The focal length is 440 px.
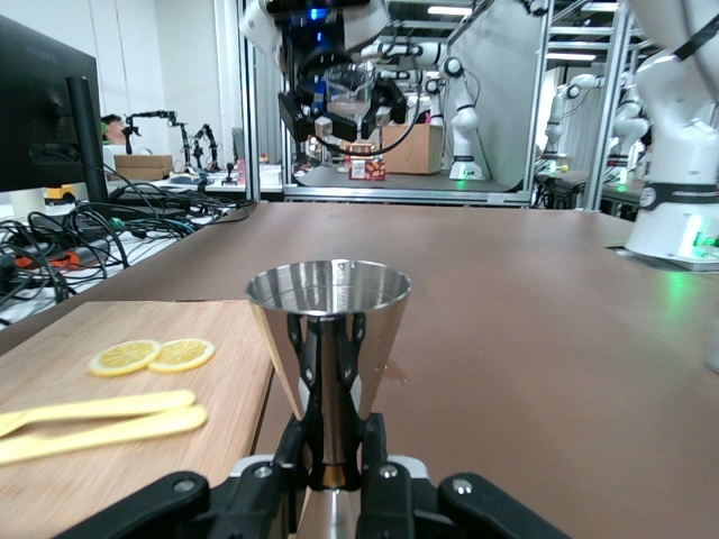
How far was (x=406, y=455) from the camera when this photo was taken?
0.300 m

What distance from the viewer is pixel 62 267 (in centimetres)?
67.8

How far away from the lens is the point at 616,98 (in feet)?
4.617

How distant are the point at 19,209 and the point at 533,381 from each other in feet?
3.673

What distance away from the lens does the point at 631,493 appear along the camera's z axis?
10.67 inches

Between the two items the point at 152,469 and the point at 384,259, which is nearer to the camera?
the point at 152,469

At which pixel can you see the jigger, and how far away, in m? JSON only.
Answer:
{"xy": [328, 326], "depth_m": 0.112}

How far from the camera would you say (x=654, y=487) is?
276mm

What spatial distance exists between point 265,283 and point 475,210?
143.2 centimetres

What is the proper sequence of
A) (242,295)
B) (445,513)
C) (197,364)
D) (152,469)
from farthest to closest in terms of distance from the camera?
(242,295) → (197,364) → (152,469) → (445,513)

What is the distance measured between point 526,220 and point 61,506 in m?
1.310

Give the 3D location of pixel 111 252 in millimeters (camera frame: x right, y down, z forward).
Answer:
(-466, -41, 801)

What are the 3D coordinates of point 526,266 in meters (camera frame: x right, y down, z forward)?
(0.297, -0.014, 0.792)

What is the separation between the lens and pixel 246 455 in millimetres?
277

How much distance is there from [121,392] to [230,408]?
0.088 meters

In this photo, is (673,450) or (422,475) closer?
(422,475)

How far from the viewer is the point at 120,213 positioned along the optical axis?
3.273ft

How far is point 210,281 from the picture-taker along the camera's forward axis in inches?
25.99
